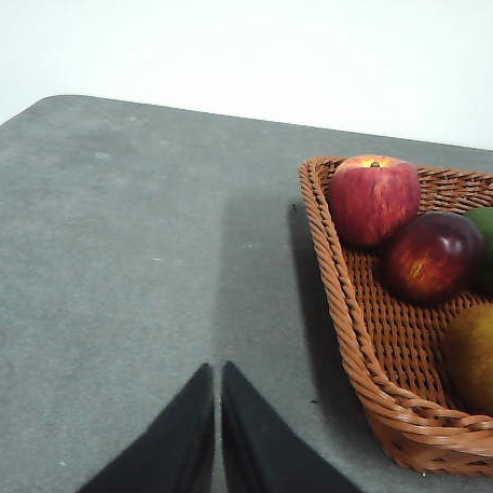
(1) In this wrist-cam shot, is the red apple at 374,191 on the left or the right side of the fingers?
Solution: right
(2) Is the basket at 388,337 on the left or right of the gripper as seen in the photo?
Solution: right
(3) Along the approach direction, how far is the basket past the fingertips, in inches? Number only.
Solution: 6.6
